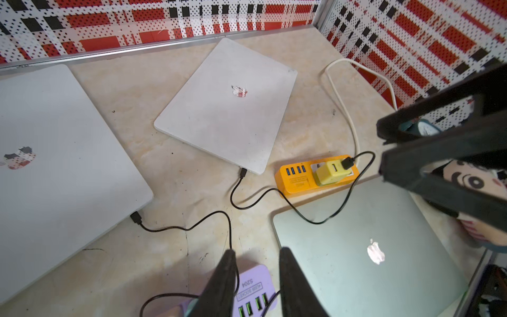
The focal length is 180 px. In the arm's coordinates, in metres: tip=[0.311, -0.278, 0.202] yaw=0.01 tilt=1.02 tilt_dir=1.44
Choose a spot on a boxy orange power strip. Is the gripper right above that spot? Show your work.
Boxy orange power strip: at (296, 178)
Going straight down, the gripper lands at: (227, 264)
Offset right in the picture ≈ 0.107 m
Offset up in the picture ≈ 0.119 m
Picture right, in the arm's axes = (cos(yaw), sin(yaw)) = (cos(0.01), sin(0.01)) = (1.000, 0.010)
Picture up, in the arm's axes = (-sin(yaw), cos(yaw)) = (-0.010, 1.000)
Move = offset right * picture right + offset up * picture up = 0.107 * (1.000, 0.010) + 0.119 * (-0.010, 1.000) = (0.106, 0.120) m
Target = tip + move = (0.311, -0.278) + (0.106, 0.120) = (0.417, -0.158) m
Distance to move = sqrt(0.106^2 + 0.120^2) = 0.160 m
Lined up (within 0.02 m)? 0.160 >= 0.02, so no
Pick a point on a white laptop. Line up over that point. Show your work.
White laptop: at (224, 113)
Going straight down, the gripper lands at: (227, 264)
Offset right in the picture ≈ -0.026 m
Offset up in the picture ≈ 0.244 m
Picture right, in the arm's axes = (cos(yaw), sin(yaw)) = (cos(0.01), sin(0.01)) = (1.000, 0.010)
Picture up, in the arm's axes = (-sin(yaw), cos(yaw)) = (-0.010, 1.000)
Move = offset right * picture right + offset up * picture up = -0.026 * (1.000, 0.010) + 0.244 * (-0.010, 1.000) = (-0.028, 0.244) m
Target = tip + move = (0.311, -0.278) + (-0.028, 0.244) = (0.283, -0.034) m
Distance to move = sqrt((-0.028)^2 + 0.244^2) = 0.246 m
Lined up already (within 0.02 m)? 0.246 >= 0.02, so no
